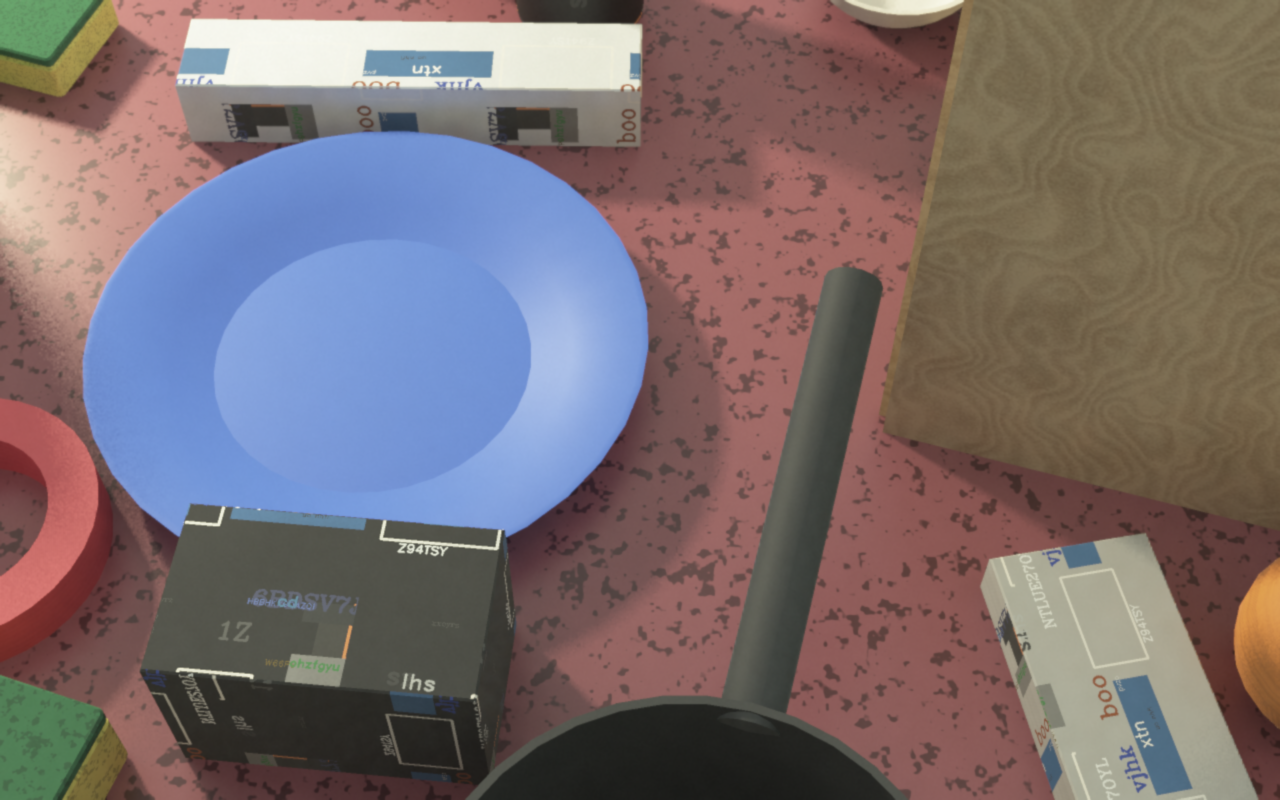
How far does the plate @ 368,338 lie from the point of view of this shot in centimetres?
74.4 centimeters
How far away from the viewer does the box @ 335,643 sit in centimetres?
57.9 centimeters
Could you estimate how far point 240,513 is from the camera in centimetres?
61.0 centimeters
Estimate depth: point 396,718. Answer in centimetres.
58.4 centimeters
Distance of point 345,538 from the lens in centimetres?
60.4 centimeters
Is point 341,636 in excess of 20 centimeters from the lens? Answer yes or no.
yes
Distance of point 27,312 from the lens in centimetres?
75.7 centimeters
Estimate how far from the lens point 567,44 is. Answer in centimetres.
80.4 centimeters
